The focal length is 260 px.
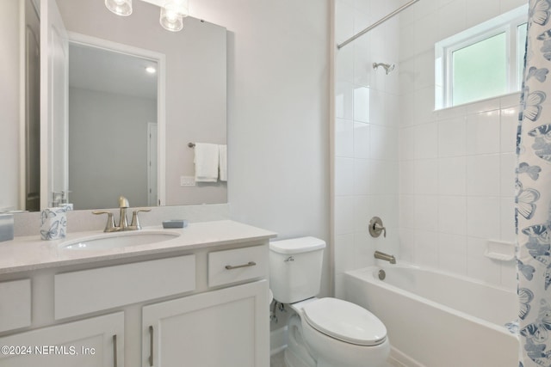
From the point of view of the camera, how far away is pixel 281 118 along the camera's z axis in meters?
1.75

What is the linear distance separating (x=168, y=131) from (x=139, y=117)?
0.15 meters

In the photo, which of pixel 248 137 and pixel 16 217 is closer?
pixel 16 217

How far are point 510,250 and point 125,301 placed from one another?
7.24 ft

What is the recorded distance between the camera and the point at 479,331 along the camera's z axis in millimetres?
1281

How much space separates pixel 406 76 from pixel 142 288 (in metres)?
2.56

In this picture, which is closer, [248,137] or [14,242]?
[14,242]

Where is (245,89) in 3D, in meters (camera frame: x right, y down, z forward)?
(-0.18, -0.58, 1.62)

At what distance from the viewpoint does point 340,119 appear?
197cm

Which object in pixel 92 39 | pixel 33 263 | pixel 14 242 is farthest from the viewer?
pixel 92 39

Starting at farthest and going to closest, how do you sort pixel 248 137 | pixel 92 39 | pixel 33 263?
pixel 248 137 → pixel 92 39 → pixel 33 263

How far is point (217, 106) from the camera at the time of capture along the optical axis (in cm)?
150

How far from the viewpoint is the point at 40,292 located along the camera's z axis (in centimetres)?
72

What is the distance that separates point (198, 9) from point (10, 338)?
1.60 m

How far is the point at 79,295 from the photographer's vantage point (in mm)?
759

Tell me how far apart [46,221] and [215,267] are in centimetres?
66

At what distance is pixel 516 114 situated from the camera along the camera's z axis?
5.58 ft

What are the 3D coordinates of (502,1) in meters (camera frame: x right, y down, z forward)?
(1.55, -1.25, 1.80)

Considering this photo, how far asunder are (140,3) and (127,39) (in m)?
0.20

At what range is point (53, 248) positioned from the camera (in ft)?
2.88

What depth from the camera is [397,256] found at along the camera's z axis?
2.40m

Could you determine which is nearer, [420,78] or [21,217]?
[21,217]

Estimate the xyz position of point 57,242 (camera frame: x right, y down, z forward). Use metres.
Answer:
(-0.80, 0.22, 0.96)
